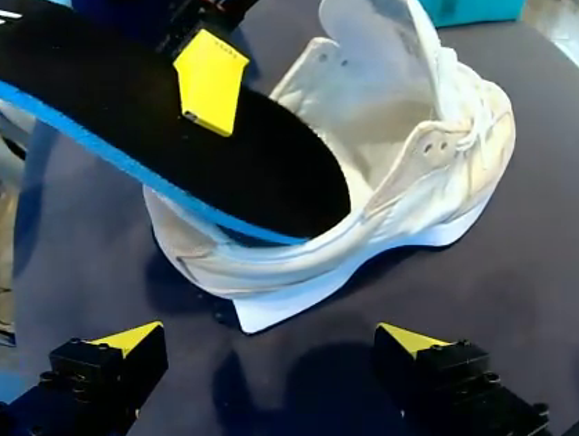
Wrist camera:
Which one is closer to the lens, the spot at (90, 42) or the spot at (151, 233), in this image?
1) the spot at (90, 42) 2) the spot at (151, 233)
1
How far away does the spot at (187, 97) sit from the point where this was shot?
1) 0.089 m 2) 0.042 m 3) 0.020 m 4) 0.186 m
1
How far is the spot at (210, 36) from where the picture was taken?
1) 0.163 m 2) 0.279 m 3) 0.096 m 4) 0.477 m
3
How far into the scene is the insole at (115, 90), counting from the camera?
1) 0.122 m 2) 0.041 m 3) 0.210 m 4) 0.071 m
4
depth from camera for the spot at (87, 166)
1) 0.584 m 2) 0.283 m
2
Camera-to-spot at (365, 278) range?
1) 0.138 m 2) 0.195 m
2
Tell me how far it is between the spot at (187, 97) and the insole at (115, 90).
0.025 m
